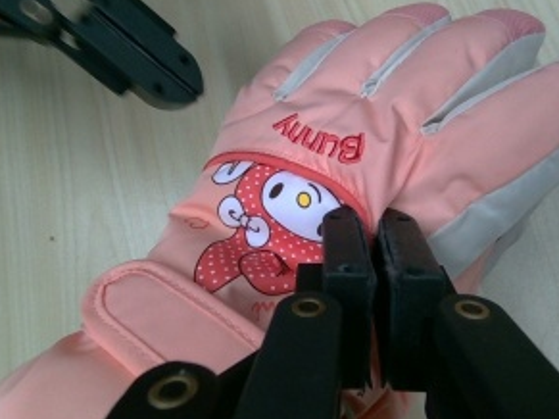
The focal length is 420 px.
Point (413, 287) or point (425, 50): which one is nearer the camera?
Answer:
Point (413, 287)
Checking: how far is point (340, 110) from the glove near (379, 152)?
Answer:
17 millimeters
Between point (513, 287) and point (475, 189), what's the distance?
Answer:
89 millimeters
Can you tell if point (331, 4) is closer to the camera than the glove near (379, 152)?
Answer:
No
